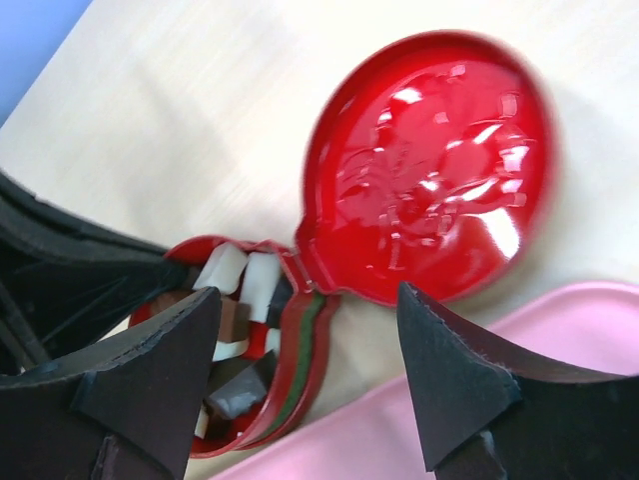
Would the horizontal pixel coordinate of the centre be smaller than that of the lid?
yes
Which way should the lid be pushed to move it toward the middle of the photo, right or left?
left
